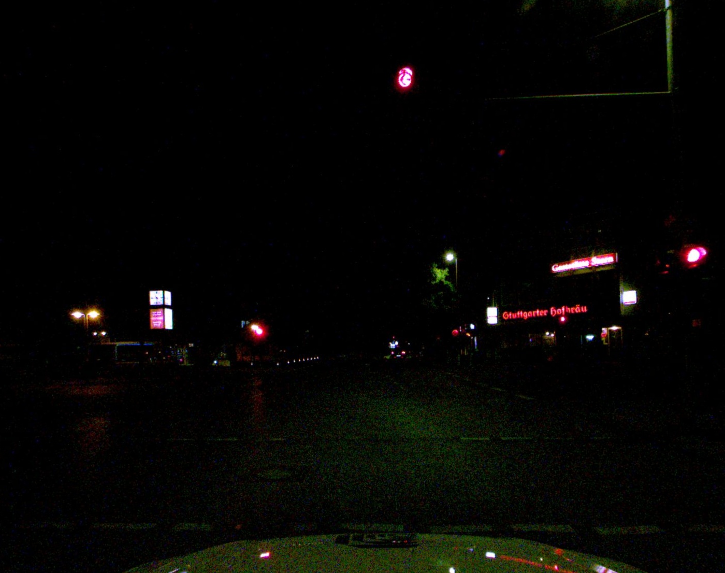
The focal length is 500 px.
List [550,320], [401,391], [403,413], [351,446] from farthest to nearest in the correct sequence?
[550,320], [401,391], [403,413], [351,446]

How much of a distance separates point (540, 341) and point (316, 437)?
34.9m

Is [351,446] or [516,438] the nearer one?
[351,446]

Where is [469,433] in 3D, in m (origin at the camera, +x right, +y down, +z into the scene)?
(1.86, 2.51, 8.47)

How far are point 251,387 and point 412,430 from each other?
13.2m

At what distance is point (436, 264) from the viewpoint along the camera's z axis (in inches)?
1506

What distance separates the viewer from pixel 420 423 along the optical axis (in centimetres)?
973

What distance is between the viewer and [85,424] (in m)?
10.8

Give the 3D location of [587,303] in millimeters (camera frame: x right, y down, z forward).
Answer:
(15600, 1170, 34667)

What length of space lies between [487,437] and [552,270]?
31.0m

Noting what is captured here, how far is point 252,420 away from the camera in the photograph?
34.4 ft

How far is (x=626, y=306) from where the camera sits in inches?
1291

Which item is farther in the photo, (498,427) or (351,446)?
(498,427)

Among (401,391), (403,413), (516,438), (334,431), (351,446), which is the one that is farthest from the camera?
(401,391)

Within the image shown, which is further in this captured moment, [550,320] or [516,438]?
[550,320]

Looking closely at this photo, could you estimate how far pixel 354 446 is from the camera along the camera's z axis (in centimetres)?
744

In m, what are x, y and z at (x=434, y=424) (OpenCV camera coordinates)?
(1.40, 2.61, 9.42)

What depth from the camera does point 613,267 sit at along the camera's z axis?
33.4 m

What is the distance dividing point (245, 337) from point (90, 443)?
3525cm

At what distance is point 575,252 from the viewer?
35.7m

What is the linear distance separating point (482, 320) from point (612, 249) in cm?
1782

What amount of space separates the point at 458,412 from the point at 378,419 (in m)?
2.20

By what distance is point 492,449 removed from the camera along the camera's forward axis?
23.4 feet
